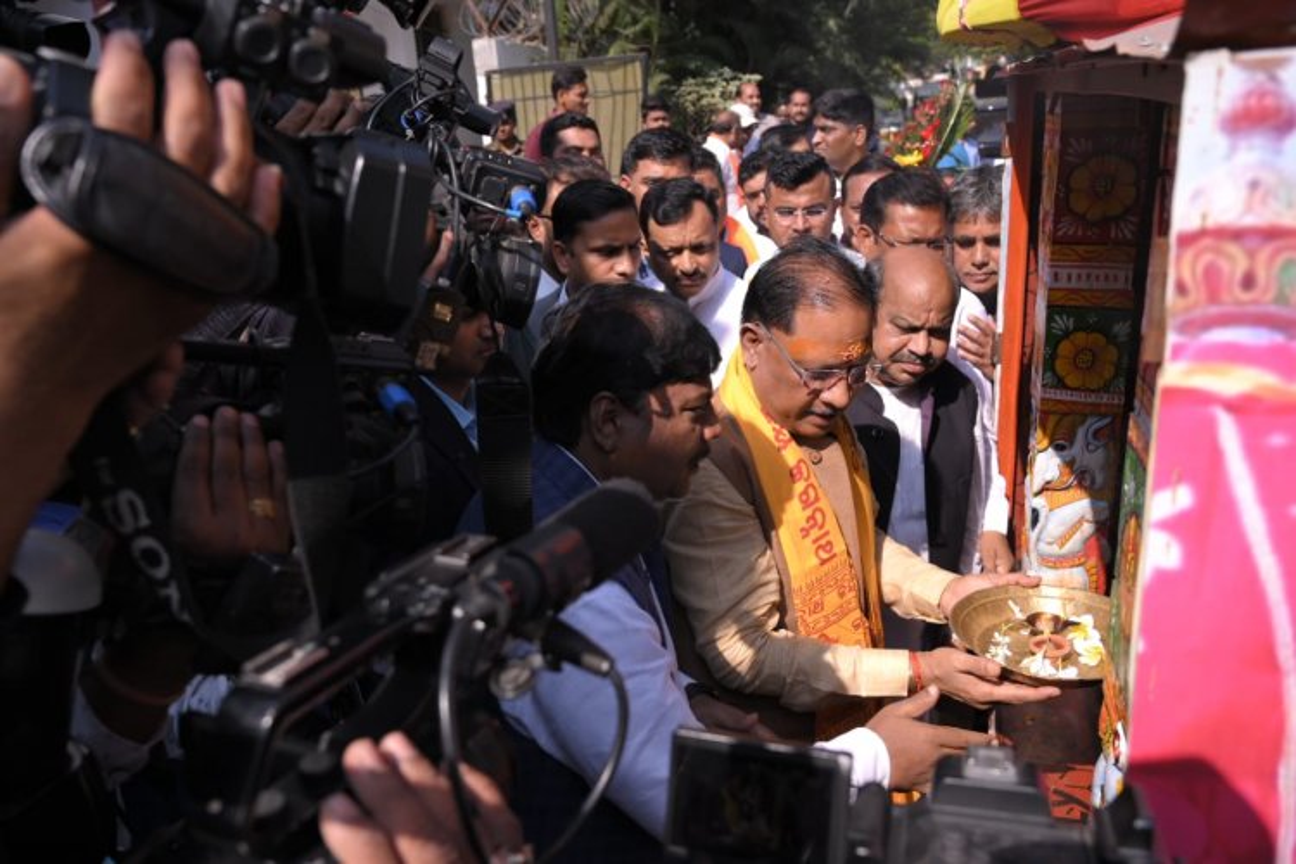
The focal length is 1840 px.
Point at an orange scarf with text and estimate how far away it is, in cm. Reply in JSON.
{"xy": [813, 531], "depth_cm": 287.4}
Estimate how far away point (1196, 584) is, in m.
1.928
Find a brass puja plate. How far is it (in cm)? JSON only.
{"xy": [1037, 633], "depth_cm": 297.5}
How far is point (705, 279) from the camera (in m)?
4.165
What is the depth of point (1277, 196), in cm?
187.6
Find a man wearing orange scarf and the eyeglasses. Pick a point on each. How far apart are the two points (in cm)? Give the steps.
Man wearing orange scarf: at (807, 522), depth ≈ 287.2 cm
Eyeglasses: at (821, 375), depth ≈ 290.9 cm
Difference across the image ≈ 23.2 cm
Depth difference = 290.9 - 287.2 = 3.7 cm
Straight-line distance = √(difference across the image² + depth difference²) = √(23.2² + 3.7²) = 23.5 cm
